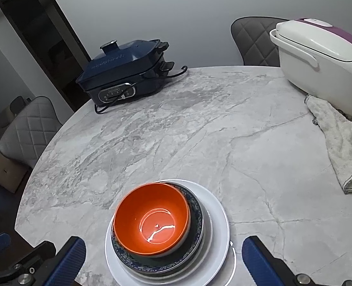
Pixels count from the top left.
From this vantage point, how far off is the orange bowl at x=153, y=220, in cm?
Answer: 28.3cm
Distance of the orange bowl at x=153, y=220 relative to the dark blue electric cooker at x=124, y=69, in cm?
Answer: 49.1cm
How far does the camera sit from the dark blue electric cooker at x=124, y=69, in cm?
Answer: 59.0cm
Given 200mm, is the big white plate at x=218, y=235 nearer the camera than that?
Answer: nope
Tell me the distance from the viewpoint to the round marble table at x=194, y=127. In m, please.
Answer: 0.487m
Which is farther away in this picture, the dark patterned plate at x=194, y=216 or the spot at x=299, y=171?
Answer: the spot at x=299, y=171
